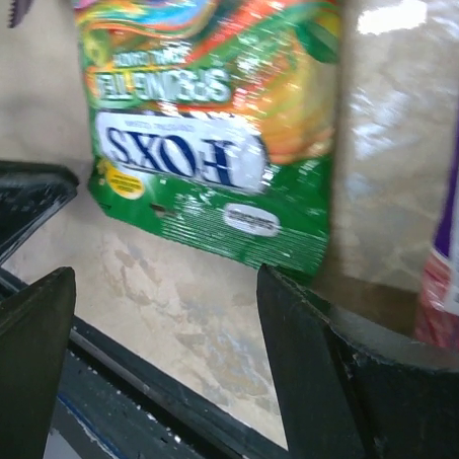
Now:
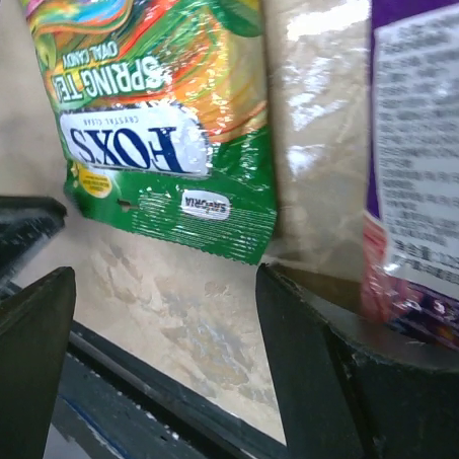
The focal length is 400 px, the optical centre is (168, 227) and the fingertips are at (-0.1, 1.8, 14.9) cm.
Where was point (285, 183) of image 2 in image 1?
[339, 208]
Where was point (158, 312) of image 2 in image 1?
[174, 317]
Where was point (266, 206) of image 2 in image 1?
[320, 229]
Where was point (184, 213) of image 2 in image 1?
[226, 225]
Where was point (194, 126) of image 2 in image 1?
[255, 143]
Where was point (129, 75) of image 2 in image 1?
[191, 84]
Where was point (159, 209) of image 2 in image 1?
[197, 218]
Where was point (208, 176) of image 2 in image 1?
[260, 193]
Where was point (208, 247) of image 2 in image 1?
[247, 262]
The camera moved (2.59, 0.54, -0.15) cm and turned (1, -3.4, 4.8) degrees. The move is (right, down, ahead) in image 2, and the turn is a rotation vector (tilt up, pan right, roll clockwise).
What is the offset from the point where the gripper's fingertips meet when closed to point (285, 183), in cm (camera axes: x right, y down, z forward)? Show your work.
Match in image 1: (339, 208)
Lens distortion: small
Without the rotation = (339, 208) rotated by (-1, 3.4, -4.8) degrees = (366, 199)
Parallax in x = 366 - 285 = 81 px
Pixels from centre = 366 - 168 = 198 px
Depth = (focal length × move right - pixels from centre × move ahead) / parallax = (400 × 2.59 - 198 × (-0.15)) / 81 = (1036 - (-29.7)) / 81 = 1065.7 / 81 = 13.2 cm
Right of the camera = (x - centre x) × depth / focal length = (285 - 168) × 13.2 / 400 = 3.9 cm
Down from the camera = (y - centre y) × depth / focal length = (183 - 227) × 13.2 / 400 = -1.5 cm
From the fingertips = (right, down, depth) - fingertips = (3.9, -1.5, 13.2) - (-0.1, 1.8, 14.9) = (4.0, -3.3, -1.7) cm
Would the fingertips close on that exact spot? no
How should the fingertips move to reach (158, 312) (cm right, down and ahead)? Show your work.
Match in image 1: (174, 317)
Lens distortion: small
Without the rotation = (174, 317) rotated by (-1, 3.4, -4.8) degrees = (206, 323)
Parallax in x = 206 - 158 = 48 px
Pixels from centre = 206 - 168 = 38 px
Depth = (focal length × move right - pixels from centre × move ahead) / parallax = (400 × 2.59 - 38 × (-0.15)) / 48 = (1036 - (-5.7)) / 48 = 1041.7 / 48 = 21.7 cm
Right of the camera = (x - centre x) × depth / focal length = (158 - 168) × 21.7 / 400 = -0.5 cm
Down from the camera = (y - centre y) × depth / focal length = (312 - 227) × 21.7 / 400 = 4.6 cm
From the fingertips = (right, down, depth) - fingertips = (-0.5, 4.6, 21.7) - (-0.1, 1.8, 14.9) = (-0.4, 2.8, 6.8) cm
Would the fingertips close on that exact spot? no
